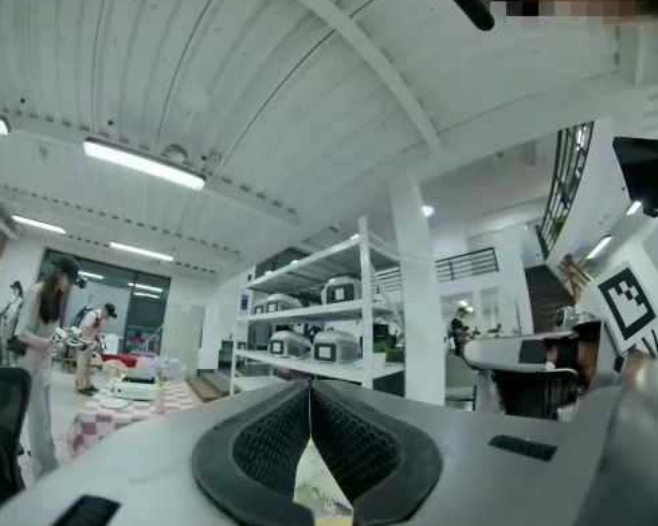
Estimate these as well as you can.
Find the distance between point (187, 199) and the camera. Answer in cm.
About 234.7 cm.
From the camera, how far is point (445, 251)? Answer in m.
About 6.939 m.
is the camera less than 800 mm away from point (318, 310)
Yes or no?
No.
